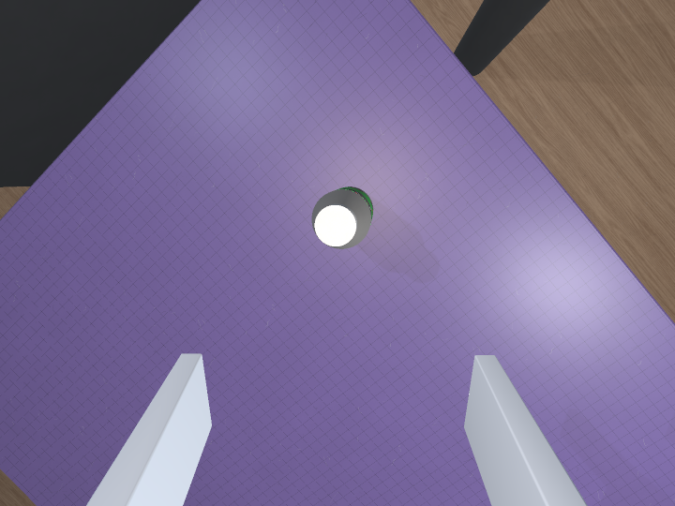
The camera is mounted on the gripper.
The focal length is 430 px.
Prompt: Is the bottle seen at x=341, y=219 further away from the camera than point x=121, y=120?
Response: no

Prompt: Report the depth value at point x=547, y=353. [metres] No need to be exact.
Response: I'd say 0.45 metres.

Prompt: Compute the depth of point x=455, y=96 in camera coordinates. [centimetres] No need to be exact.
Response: I'd say 41 centimetres.

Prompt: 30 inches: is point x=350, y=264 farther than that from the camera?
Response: no

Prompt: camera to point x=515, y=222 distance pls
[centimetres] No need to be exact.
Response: Roughly 43 centimetres from the viewpoint.

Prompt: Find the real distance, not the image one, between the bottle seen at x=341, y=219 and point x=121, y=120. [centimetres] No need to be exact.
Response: 29 centimetres

